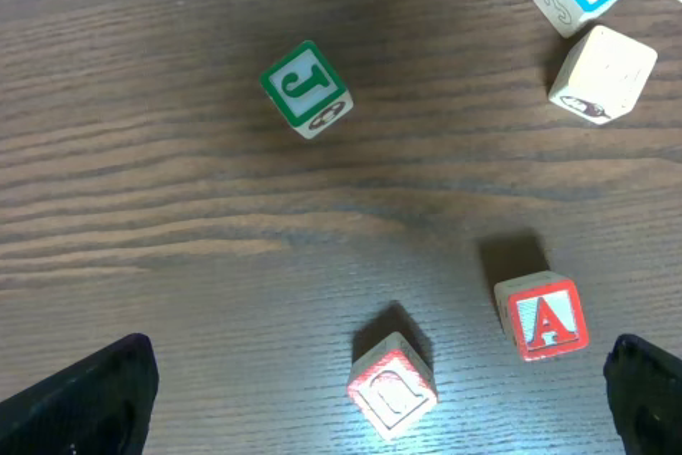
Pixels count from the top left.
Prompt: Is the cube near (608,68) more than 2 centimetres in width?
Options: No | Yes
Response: Yes

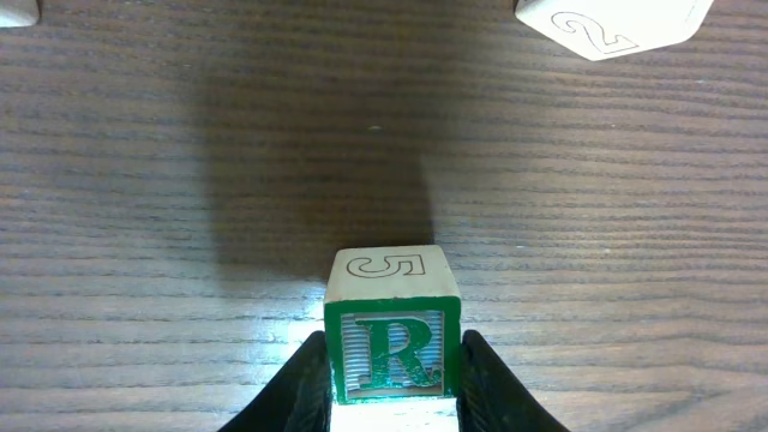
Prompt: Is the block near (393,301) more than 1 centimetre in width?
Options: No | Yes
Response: Yes

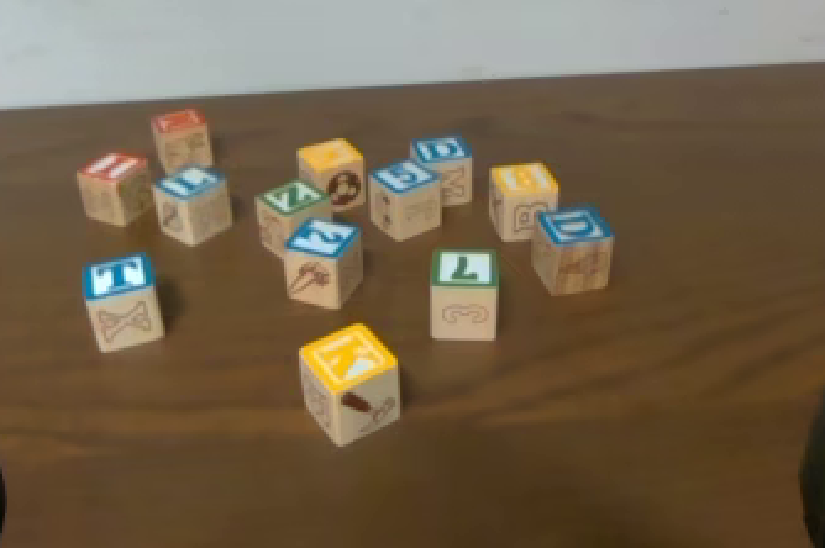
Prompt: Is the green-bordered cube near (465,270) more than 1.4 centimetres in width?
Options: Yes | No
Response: Yes

